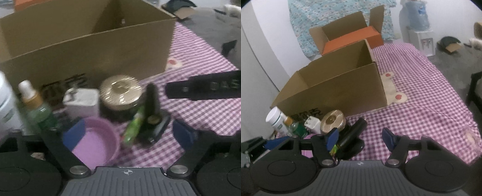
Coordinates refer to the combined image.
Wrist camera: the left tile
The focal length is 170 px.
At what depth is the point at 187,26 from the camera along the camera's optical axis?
154.4cm

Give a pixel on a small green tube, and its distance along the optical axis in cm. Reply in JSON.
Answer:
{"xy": [134, 127], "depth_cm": 22.3}

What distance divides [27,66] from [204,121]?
0.26 m

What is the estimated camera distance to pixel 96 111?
22.2cm

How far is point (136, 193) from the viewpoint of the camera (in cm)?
5.3

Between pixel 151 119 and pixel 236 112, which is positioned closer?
pixel 151 119

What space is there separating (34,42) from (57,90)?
0.21 metres

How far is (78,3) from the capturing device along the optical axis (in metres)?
0.34

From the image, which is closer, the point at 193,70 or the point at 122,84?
the point at 122,84

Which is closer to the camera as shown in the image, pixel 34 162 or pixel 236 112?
pixel 34 162

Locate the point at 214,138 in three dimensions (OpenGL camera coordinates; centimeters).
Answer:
(5.2, -2.4, -8.3)

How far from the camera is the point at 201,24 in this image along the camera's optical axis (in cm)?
159.2

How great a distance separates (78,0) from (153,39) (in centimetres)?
22.1

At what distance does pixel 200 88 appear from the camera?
0.12 meters

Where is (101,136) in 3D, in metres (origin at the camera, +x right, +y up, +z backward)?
(-0.026, -0.052, -0.227)

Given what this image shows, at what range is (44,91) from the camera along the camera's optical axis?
0.22m

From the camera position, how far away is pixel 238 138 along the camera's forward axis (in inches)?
3.03

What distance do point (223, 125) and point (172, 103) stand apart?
9.2 centimetres
